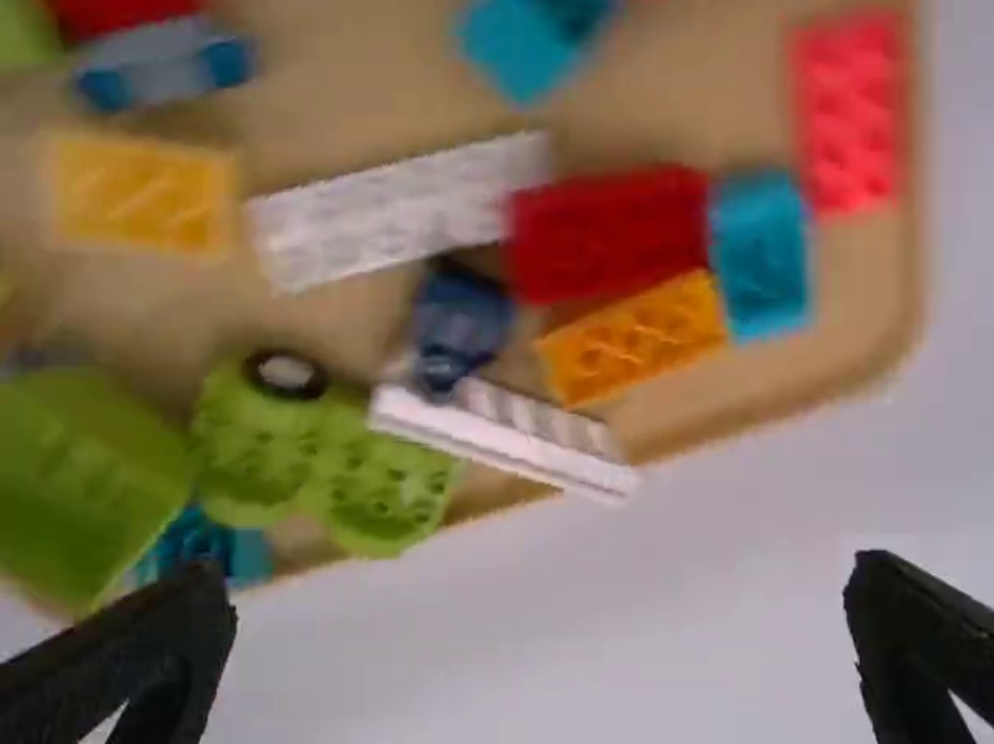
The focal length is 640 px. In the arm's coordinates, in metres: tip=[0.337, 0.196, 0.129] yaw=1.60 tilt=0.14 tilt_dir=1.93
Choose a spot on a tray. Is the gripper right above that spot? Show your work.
Tray: pixel (366, 84)
Going straight down, the gripper lands at: (489, 313)
Gap right in the picture ≈ -0.035 m
Gap up in the picture ≈ 0.068 m
Picture right, in the arm's axes = (cos(yaw), sin(yaw)) = (cos(1.60), sin(1.60)) = (-0.029, 1.000)
Picture up, in the arm's axes = (-sin(yaw), cos(yaw)) = (-1.000, -0.029)
Move = gap right × picture right + gap up × picture up = -0.035 × (-0.029, 1.000) + 0.068 × (-1.000, -0.029) = (-0.067, -0.037) m
Goal = tip + move = (0.337, 0.196) + (-0.067, -0.037) = (0.270, 0.159) m
Length of the move = √((-0.067)² + (-0.037)²) = 0.077 m
Lined up (within 0.02 m)? 0.077 ≥ 0.02, so no
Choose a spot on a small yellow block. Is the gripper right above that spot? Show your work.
Small yellow block: pixel (653, 333)
Going straight down, the gripper lands at: (489, 313)
Gap right in the picture ≈ 0.058 m
Gap up in the picture ≈ -0.014 m
Picture right, in the arm's axes = (cos(yaw), sin(yaw)) = (cos(1.60), sin(1.60)) = (-0.029, 1.000)
Picture up, in the arm's axes = (-sin(yaw), cos(yaw)) = (-1.000, -0.029)
Move = gap right × picture right + gap up × picture up = 0.058 × (-0.029, 1.000) + (-0.014) × (-1.000, -0.029) = (0.012, 0.058) m
Goal = tip + move = (0.337, 0.196) + (0.012, 0.058) = (0.349, 0.254) m
Length of the move = √(0.012² + 0.058²) = 0.059 m
Lined up (within 0.02 m)? 0.059 ≥ 0.02, so no
